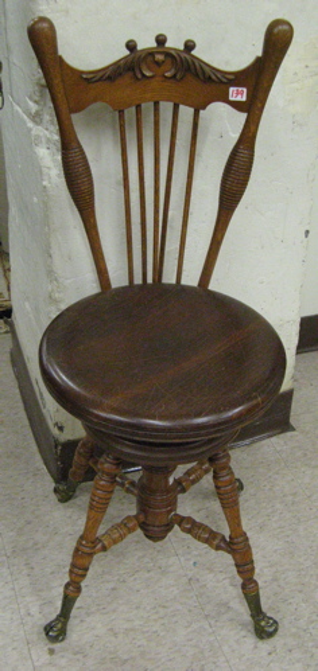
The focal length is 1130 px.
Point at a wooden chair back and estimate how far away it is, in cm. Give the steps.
Position in the image: (155, 90)
Endpoints: (128, 281), (185, 42)
Apparent size = sqrt((185 - 128)^2 + (281 - 42)^2) = 246 px
Physical size ≈ 37.0 cm
Depth = focal length * physical size / apparent size = 1130 * 37.0 / 246 = 170.0 cm
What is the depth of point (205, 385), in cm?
159.5
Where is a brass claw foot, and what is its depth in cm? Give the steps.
Position in the image: (260, 617)
Endpoints: (248, 593), (270, 638)
Apparent size = sqrt((270 - 248)^2 + (638 - 593)^2) = 50 px
Physical size ≈ 8.0 cm
Depth = focal length * physical size / apparent size = 1130 * 8.0 / 50 = 180.8 cm
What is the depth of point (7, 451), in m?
2.180
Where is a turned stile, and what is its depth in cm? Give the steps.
Position in the image: (69, 141)
Endpoints: (39, 20), (104, 289)
Apparent size = sqrt((104 - 39)^2 + (289 - 20)^2) = 277 px
Physical size ≈ 41.0 cm
Depth = focal length * physical size / apparent size = 1130 * 41.0 / 277 = 167.3 cm
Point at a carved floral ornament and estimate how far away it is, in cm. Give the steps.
Position in the image: (159, 59)
Endpoints: (82, 73), (233, 74)
Apparent size = sqrt((233 - 82)^2 + (74 - 73)^2) = 151 px
Physical size ≈ 22.6 cm
Depth = focal length * physical size / apparent size = 1130 * 22.6 / 151 = 169.1 cm
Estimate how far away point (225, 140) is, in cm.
188.2
